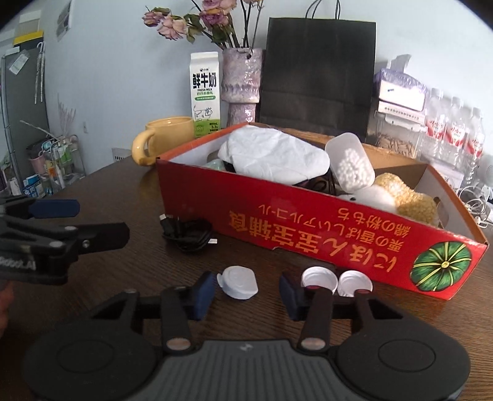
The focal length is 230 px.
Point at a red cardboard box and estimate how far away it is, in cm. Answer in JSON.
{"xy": [308, 216], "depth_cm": 17.3}
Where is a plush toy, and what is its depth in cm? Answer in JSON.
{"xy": [413, 204], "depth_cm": 20.5}
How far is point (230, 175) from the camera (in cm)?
18.2
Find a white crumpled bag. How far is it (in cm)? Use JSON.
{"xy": [271, 154], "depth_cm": 22.6}
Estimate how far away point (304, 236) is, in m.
0.186
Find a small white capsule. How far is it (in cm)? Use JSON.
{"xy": [239, 282], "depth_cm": 16.3}
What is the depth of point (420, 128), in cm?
32.7
